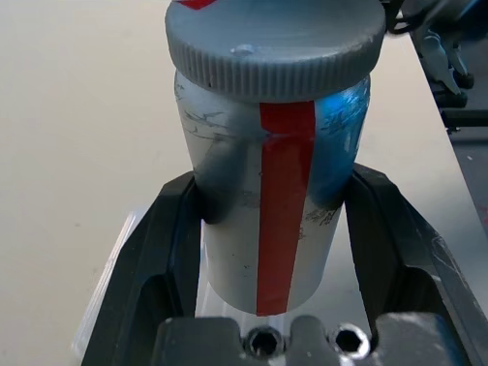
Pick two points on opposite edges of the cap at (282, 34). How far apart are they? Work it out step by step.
Real size ≈ 4.6 cm
Edges: (167, 34), (382, 34)
Apparent size = 382 - 167 = 215 px
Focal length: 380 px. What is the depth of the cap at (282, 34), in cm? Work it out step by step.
Distance = focal length × real size / apparent size = 380 × 4.6 / 215 = 8.1 cm
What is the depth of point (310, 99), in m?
0.078
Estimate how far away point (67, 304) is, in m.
0.240
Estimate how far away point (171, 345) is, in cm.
6.1
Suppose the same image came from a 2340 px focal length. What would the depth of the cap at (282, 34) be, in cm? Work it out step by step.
Distance = focal length × real size / apparent size = 2340 × 4.6 / 215 = 50.1 cm
